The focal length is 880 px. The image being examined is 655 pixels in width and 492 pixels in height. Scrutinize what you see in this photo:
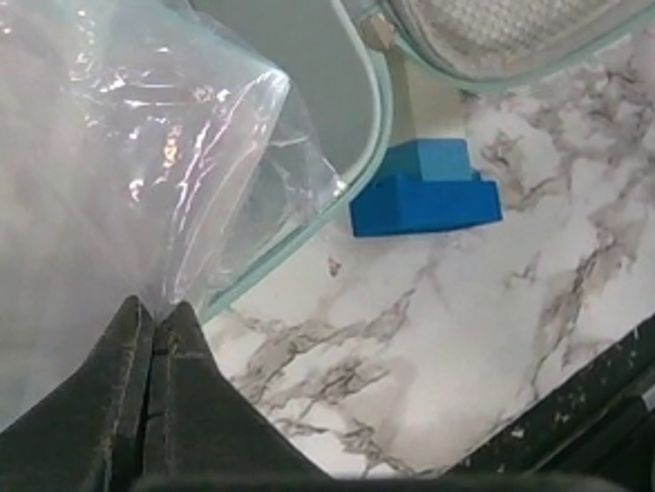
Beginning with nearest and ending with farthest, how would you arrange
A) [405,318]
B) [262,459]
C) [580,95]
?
[262,459] → [405,318] → [580,95]

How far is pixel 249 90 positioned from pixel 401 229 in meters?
0.248

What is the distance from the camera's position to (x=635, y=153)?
1.832 feet

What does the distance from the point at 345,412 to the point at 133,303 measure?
0.841ft

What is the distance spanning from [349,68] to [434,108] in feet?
0.433

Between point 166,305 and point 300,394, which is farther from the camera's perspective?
point 300,394

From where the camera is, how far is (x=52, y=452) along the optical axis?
0.081 meters

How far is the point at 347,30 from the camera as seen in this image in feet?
0.964

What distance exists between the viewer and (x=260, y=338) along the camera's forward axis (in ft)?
1.183

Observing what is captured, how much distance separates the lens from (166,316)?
0.433 ft

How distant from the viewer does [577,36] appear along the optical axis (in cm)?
31.5

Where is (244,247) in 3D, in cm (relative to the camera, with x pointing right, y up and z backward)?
(-1.4, 0.0, -14.9)

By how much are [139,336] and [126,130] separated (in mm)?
42

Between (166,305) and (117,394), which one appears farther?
(166,305)

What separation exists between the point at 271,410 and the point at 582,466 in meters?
0.196

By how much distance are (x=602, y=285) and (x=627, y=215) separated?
0.170 feet

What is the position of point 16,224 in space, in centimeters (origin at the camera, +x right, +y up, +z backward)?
(-5.6, 0.4, -15.1)

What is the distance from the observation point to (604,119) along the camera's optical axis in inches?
21.38

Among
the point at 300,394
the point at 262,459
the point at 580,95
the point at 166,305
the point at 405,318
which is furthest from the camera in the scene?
the point at 580,95

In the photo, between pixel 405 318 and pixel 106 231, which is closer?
pixel 106 231

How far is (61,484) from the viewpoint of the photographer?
7.3 cm

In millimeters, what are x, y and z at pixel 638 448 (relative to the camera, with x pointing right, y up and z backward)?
(163, -107, -497)

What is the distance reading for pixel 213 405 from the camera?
96 mm
